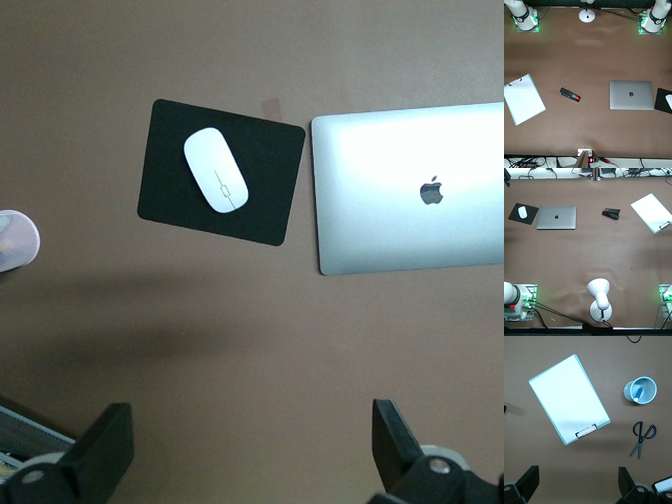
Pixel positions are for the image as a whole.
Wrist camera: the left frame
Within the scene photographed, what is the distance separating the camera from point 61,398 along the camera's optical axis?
625 mm

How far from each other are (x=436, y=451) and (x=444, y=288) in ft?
1.611

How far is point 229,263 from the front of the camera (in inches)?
22.41

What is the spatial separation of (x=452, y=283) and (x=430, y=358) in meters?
0.111

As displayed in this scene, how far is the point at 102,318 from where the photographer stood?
60.0 cm

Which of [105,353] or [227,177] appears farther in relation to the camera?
[105,353]

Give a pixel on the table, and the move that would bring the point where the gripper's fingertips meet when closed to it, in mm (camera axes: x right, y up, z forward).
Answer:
[252, 452], offset (0, -237, 444)

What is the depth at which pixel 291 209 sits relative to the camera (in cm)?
55.0

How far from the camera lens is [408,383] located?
56.9cm

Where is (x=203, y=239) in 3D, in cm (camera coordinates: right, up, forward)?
(-6.6, 1.8, 56.8)

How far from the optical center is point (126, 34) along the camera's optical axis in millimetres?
538

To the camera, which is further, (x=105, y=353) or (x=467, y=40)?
(x=105, y=353)

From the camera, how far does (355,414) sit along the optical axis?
584 mm

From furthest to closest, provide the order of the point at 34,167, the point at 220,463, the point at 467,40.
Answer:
the point at 220,463
the point at 34,167
the point at 467,40

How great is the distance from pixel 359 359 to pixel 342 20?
0.454 metres

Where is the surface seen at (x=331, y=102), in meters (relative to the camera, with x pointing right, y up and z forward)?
(0.103, 0.195, 0.524)

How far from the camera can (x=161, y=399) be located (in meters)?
0.610

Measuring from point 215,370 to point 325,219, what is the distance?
270 millimetres
